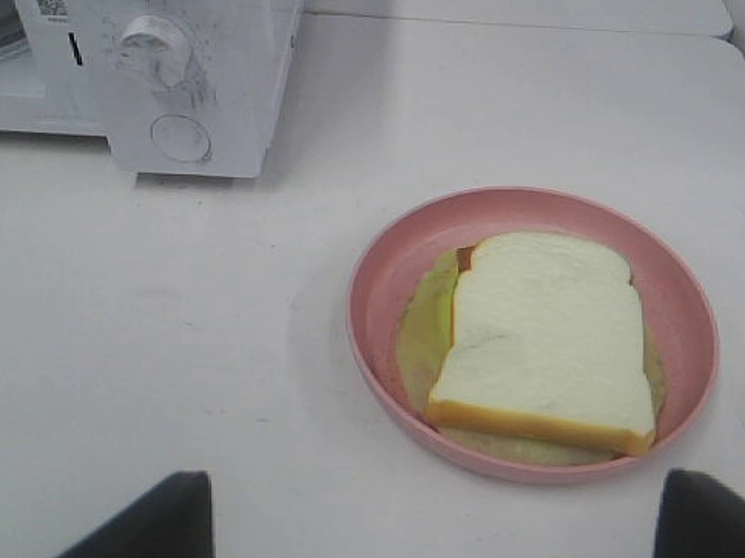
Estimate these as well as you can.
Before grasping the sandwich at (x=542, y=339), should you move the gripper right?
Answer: Yep.
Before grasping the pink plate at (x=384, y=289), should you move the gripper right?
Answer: Nope.
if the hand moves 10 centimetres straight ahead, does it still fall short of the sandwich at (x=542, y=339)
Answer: Yep.
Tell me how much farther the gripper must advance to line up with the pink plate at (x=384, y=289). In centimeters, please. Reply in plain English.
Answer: Ignoring sideways offset, the pink plate at (x=384, y=289) is ahead of the fingertips along the tool axis by 34.0 centimetres.
